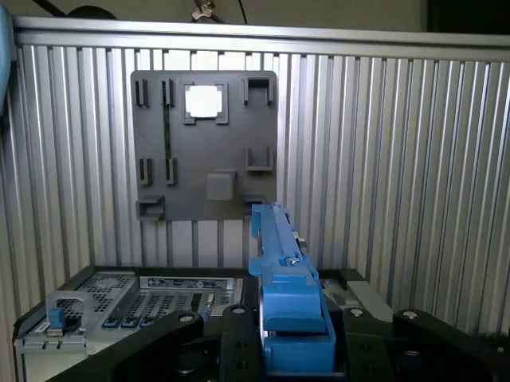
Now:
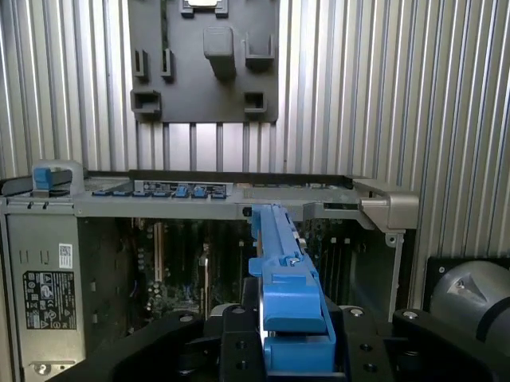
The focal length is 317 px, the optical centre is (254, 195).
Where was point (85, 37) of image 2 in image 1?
[91, 142]
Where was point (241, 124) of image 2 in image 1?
[240, 221]
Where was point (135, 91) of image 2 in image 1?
[140, 202]
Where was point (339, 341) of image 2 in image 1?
on the gripper
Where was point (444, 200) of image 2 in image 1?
[435, 286]
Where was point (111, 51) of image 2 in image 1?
[115, 155]
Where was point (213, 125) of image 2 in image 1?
[215, 221]
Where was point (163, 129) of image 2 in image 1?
[166, 225]
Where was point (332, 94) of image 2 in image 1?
[328, 191]
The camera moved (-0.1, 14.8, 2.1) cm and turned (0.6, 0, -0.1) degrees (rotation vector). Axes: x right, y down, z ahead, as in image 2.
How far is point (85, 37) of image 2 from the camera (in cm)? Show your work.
Match in image 1: (91, 142)
Lens distortion: small
Without the rotation = (91, 142) rotated by (-0.6, 0, 0.1) degrees = (91, 145)
Parallax in y = 145 - 37 = 108 px
Pixels from centre = 145 - 195 = -50 px
Depth = (focal length * move down - pixels from centre * move ahead) / parallax = (317 * 14.8 - (-50) * 2.1) / 108 = (4691.6 - (-105)) / 108 = 4796.6 / 108 = 44.4 cm
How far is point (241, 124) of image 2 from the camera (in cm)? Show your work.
Match in image 1: (240, 221)
Lens distortion: small
Without the rotation = (240, 221) rotated by (-0.6, 0, 0.1) degrees = (240, 224)
Parallax in y = 224 - 124 = 100 px
Pixels from centre = 224 - 195 = 29 px
Depth = (focal length * move down - pixels from centre * move ahead) / parallax = (317 * 14.8 - 29 * 2.1) / 100 = (4691.6 - 60.9) / 100 = 4630.7 / 100 = 46.3 cm
